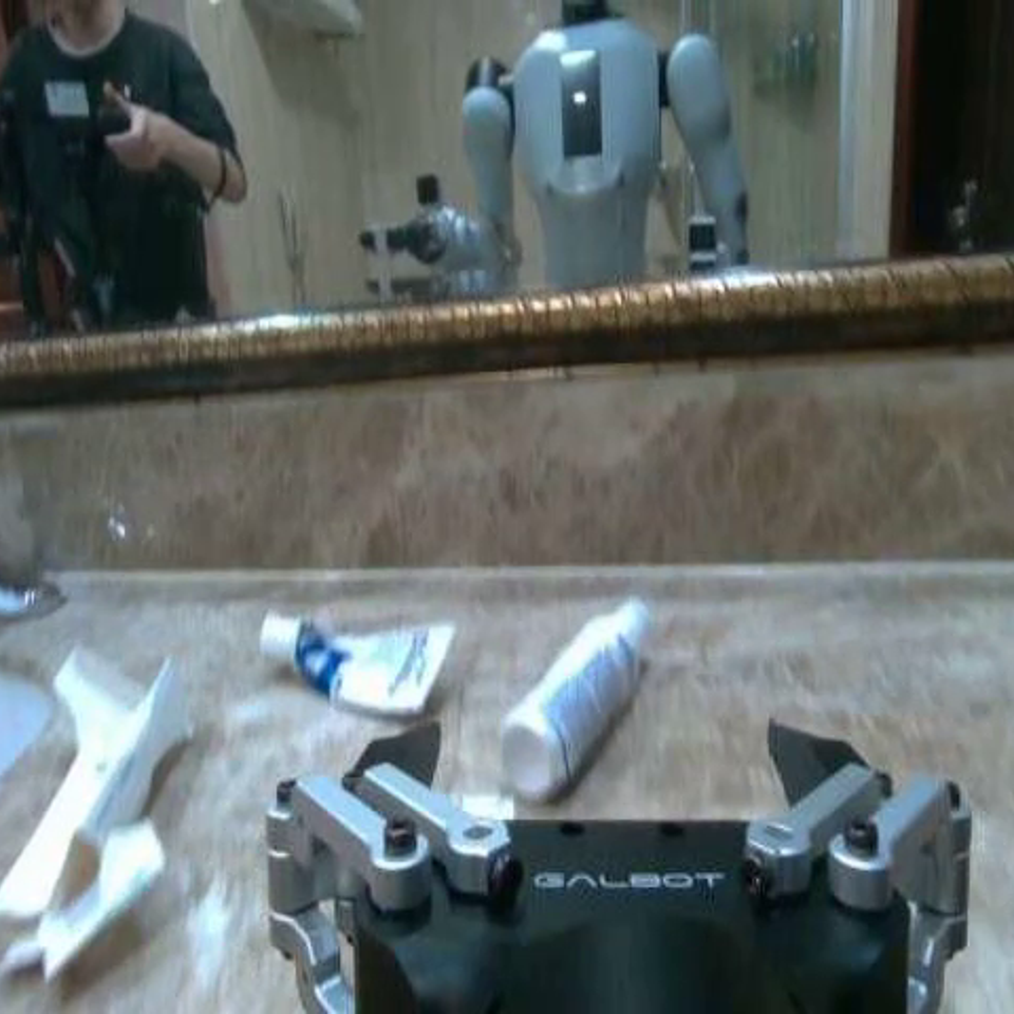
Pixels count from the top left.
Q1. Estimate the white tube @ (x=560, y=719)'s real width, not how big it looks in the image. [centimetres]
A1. ~4.4 cm.

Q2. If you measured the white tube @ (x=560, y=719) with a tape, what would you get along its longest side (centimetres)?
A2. ~13.8 cm.

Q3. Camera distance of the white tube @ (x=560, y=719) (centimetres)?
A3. ~35.4 cm.

